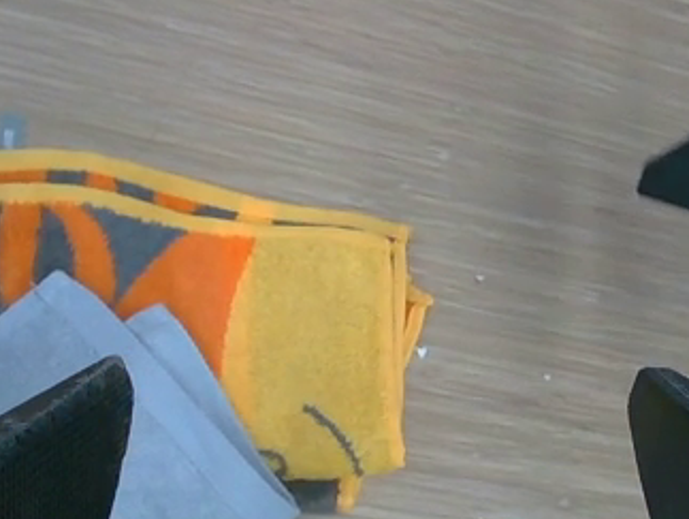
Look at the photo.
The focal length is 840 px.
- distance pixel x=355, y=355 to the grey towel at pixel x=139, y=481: 0.111 metres
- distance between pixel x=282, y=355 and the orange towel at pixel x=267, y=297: 0.028 metres
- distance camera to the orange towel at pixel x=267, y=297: 0.384 metres
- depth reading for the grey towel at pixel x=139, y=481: 0.321 metres
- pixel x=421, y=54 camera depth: 0.477 metres
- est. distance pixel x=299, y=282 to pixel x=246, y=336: 0.037 metres
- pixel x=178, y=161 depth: 0.421 metres
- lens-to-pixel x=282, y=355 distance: 0.374 metres
